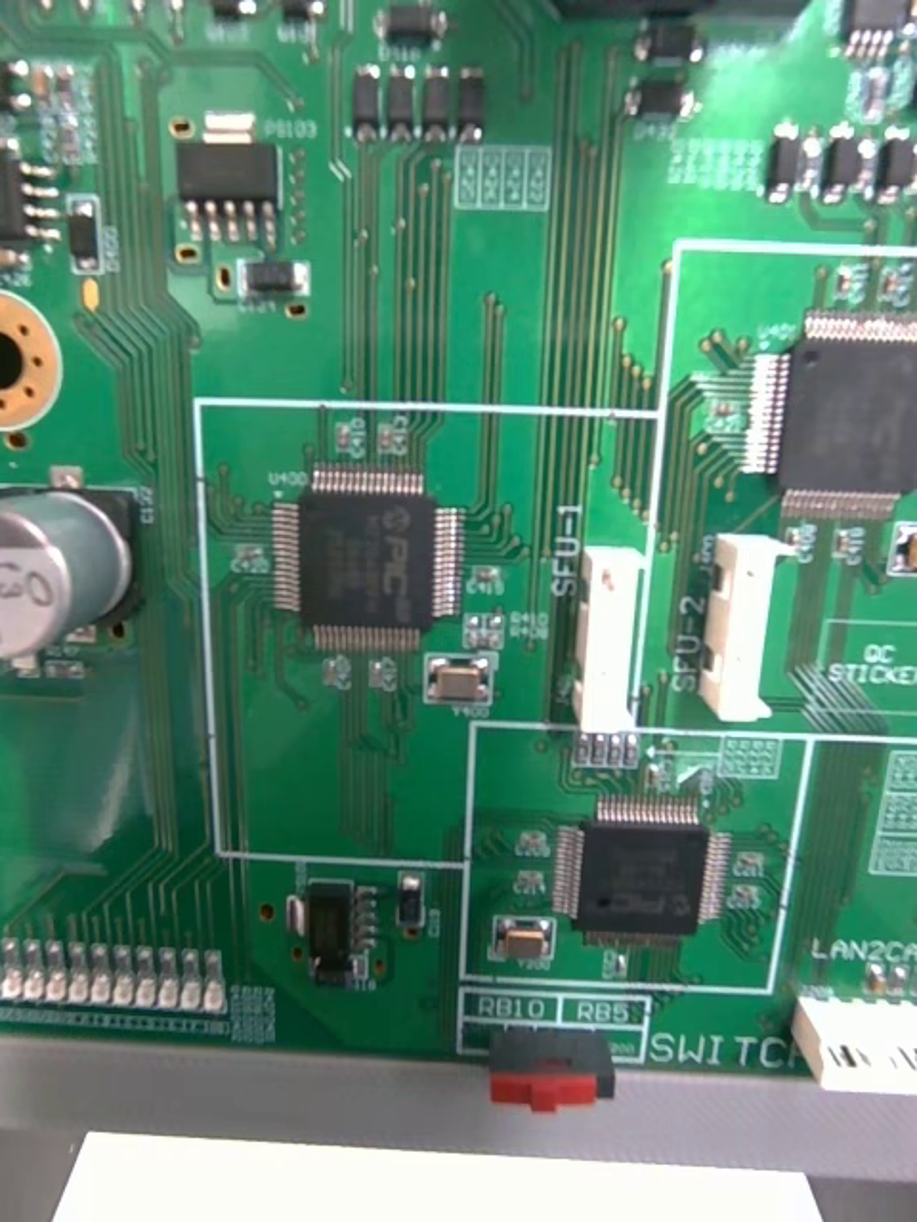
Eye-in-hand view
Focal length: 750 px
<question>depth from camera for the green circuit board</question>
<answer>around 5.4 cm</answer>
